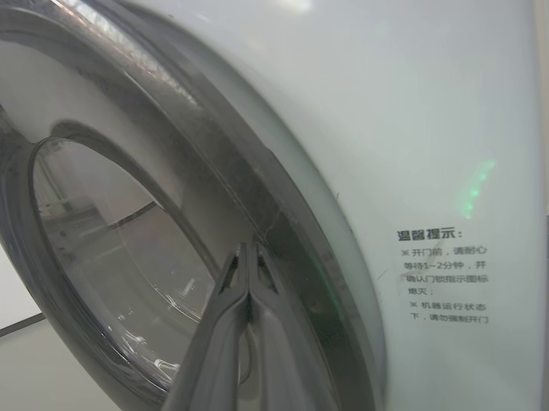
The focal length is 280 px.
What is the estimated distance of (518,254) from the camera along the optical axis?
8.6cm

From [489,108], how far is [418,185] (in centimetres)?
2.6

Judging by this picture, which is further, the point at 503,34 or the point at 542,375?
the point at 542,375

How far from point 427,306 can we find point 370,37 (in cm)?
8.8

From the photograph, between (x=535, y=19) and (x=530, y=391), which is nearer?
(x=535, y=19)

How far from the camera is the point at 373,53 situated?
8.0cm

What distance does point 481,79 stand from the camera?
0.074 m

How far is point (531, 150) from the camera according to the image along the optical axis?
0.076 meters

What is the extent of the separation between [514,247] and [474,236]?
0.010 metres

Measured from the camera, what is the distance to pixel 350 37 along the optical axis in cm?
8.0

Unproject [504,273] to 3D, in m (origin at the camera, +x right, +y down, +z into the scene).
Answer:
(0.068, 0.020, 0.089)

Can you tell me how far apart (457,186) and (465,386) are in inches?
3.05

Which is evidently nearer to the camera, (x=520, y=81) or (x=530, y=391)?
(x=520, y=81)

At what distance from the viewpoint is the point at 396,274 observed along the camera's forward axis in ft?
0.332

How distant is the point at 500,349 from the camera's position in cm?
9.7

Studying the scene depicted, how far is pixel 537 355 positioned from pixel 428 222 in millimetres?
53

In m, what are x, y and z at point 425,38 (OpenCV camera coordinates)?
(0.039, -0.043, 0.075)

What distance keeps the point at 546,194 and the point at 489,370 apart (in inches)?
2.51

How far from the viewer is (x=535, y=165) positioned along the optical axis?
0.251 feet

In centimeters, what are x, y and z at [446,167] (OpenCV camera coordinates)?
(4.8, -1.1, 8.4)

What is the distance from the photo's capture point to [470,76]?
74 millimetres
